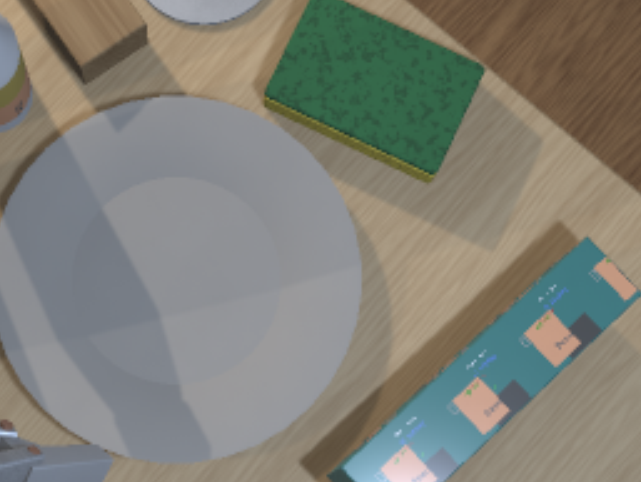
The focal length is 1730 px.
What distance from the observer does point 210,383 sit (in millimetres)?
960

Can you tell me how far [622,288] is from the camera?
90.1 centimetres

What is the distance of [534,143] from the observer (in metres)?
1.004

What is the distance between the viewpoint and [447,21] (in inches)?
68.01

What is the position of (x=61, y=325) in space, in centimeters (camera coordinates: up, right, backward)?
(-4.7, -14.4, -95.6)

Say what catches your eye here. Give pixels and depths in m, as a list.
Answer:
- plate (175, 280): 0.970 m
- sponge (372, 86): 0.973 m

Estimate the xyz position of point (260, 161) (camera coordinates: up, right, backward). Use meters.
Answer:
(0.045, -0.034, -0.978)

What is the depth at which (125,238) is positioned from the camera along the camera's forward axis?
0.972 meters

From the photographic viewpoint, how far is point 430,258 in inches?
38.87

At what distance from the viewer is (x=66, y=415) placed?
93.9 centimetres

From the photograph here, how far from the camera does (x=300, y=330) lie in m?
0.964
